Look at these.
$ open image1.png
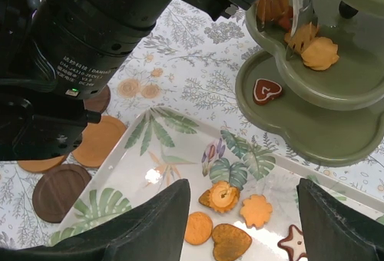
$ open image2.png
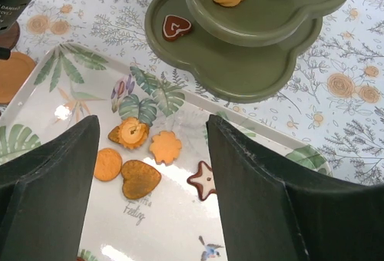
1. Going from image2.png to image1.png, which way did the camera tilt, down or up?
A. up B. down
A
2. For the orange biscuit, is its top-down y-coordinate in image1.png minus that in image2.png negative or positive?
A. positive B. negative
A
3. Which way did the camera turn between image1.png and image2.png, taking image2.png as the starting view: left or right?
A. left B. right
A
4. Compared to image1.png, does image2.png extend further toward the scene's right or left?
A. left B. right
B
